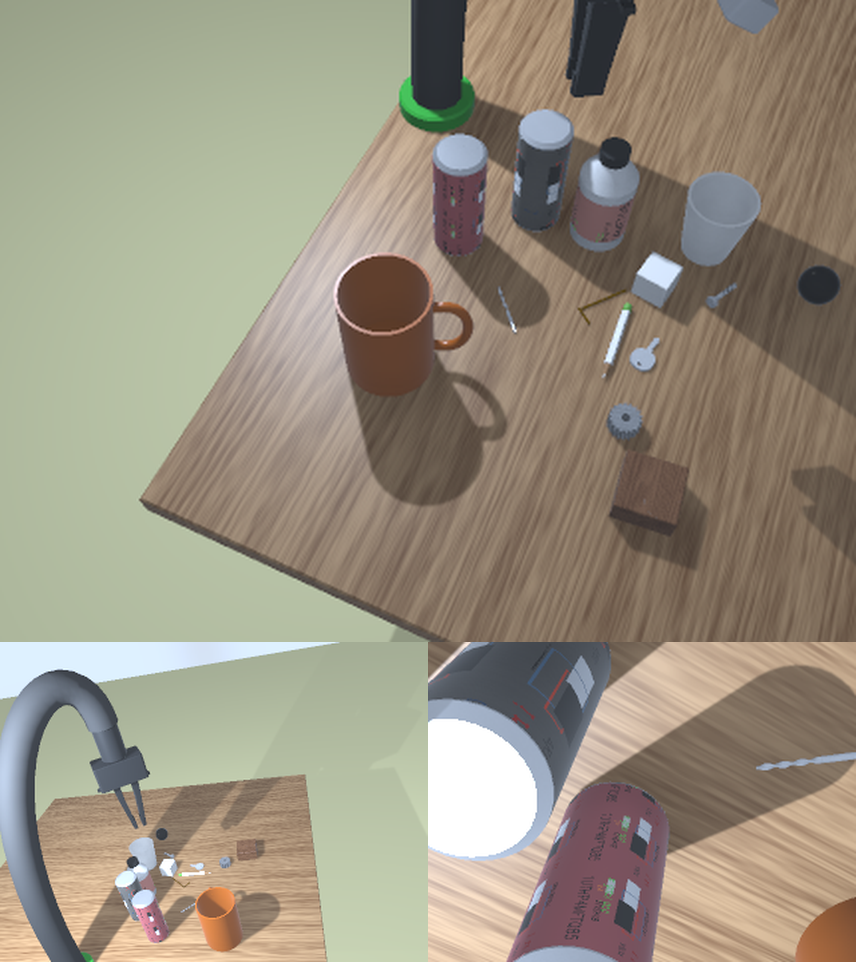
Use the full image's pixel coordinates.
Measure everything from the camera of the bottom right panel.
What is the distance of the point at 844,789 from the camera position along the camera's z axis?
0.357m

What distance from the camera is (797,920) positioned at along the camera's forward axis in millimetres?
397

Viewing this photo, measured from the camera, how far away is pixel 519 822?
22.7 cm

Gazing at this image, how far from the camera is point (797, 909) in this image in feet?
1.291

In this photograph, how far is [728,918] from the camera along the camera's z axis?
401mm

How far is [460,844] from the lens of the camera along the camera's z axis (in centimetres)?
23.3

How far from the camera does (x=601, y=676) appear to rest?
1.014 ft

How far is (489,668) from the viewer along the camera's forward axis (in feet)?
0.787
